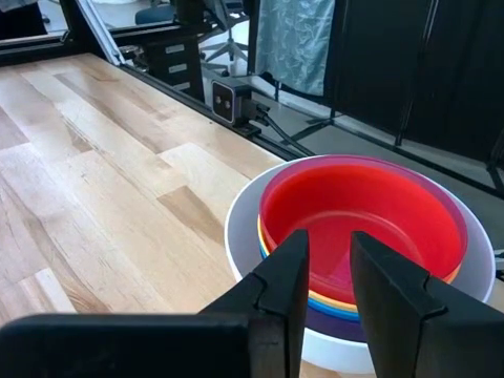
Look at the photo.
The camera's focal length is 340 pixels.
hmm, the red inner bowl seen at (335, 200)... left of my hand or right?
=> right
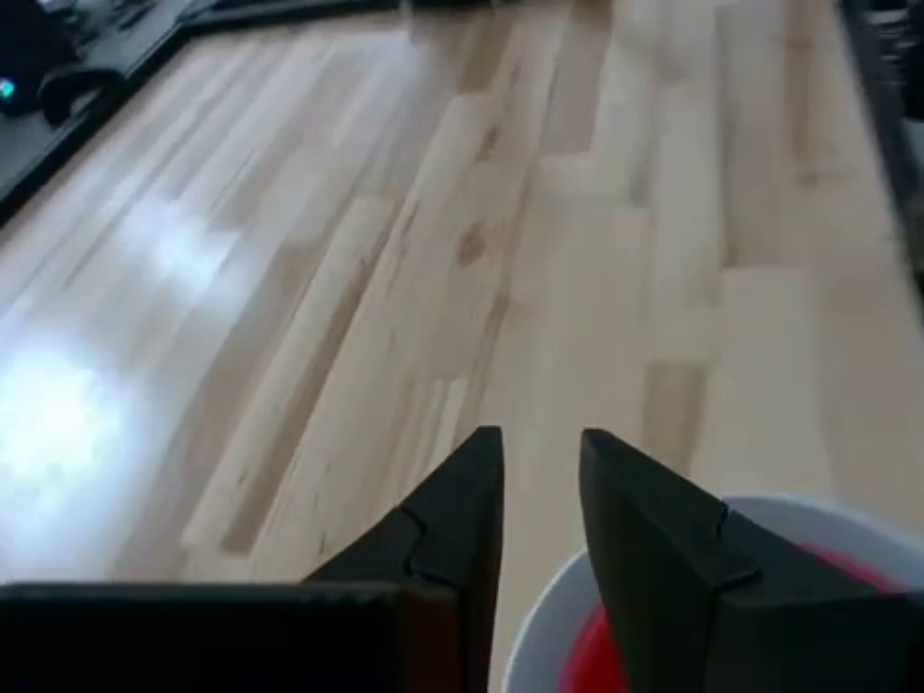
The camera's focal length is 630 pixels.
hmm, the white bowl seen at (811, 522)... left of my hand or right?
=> right
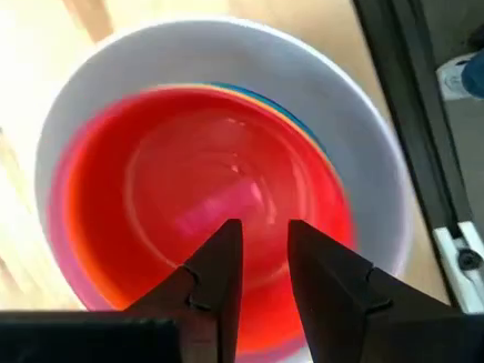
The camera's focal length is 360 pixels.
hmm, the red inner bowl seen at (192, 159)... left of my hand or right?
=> left
